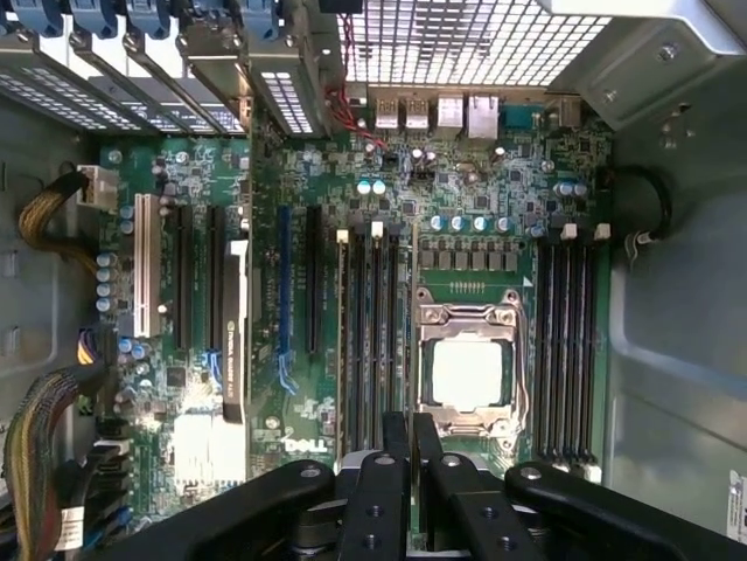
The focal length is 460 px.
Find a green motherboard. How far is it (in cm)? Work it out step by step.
Position in the image: (341, 228)
Opposite edges: (116, 326), (606, 287)
Size in the image = sqrt((606 - 116)^2 + (326 - 287)^2) = 492 px
Actual size ≈ 30.7 cm
Depth = focal length * actual size / size in the image = 460 * 30.7 / 492 = 28.7 cm
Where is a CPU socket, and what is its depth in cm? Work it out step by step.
Position in the image: (473, 392)
Opposite edges: (419, 371), (524, 368)
Size in the image = sqrt((524 - 419)^2 + (371 - 368)^2) = 105 px
Actual size ≈ 6.6 cm
Depth = focal length * actual size / size in the image = 460 * 6.6 / 105 = 28.9 cm
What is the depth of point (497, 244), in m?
0.288
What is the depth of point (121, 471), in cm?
28.3
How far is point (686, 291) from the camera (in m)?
0.225
